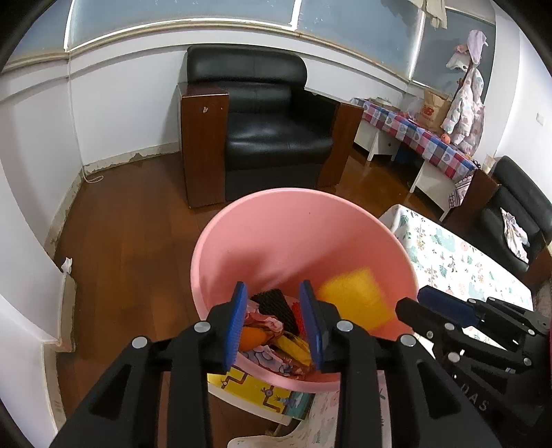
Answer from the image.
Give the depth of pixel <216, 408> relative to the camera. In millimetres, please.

421 mm

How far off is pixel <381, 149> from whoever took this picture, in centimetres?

175.0 cm

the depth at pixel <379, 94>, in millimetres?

1688 mm

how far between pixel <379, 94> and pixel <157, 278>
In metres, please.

2.456 m

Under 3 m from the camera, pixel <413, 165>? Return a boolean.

True

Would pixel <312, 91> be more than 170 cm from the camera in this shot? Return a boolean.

False

